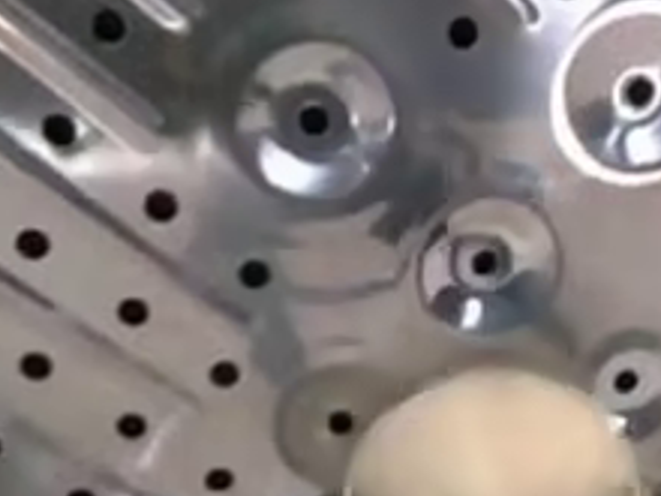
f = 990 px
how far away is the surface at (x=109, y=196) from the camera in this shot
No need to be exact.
Approx. 217 mm
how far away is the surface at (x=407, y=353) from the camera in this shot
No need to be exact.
Approx. 237 mm
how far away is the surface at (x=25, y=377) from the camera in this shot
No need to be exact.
Approx. 231 mm
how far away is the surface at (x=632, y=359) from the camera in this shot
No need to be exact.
Approx. 243 mm
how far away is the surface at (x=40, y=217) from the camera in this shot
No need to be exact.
Approx. 218 mm
